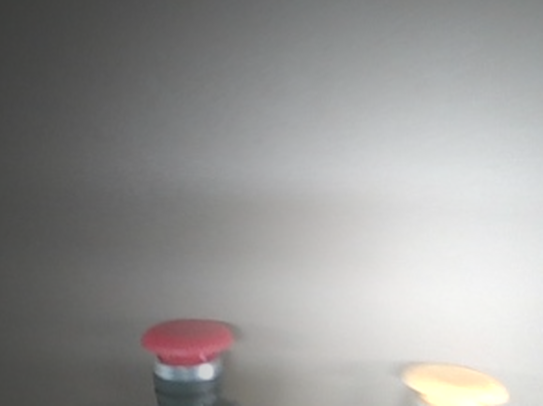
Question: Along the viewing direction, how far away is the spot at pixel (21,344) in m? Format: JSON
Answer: {"result_m": 0.319}

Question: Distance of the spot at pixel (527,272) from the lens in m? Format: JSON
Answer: {"result_m": 0.312}

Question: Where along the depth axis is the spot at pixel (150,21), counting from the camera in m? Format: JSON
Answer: {"result_m": 0.311}

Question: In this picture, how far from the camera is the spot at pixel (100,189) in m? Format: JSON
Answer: {"result_m": 0.315}

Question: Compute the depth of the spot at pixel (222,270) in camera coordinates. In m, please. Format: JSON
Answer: {"result_m": 0.316}

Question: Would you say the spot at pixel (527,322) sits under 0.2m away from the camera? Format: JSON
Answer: {"result": false}

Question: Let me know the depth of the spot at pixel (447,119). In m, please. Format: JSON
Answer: {"result_m": 0.311}

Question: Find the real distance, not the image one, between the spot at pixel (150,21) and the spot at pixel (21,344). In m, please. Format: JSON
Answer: {"result_m": 0.157}

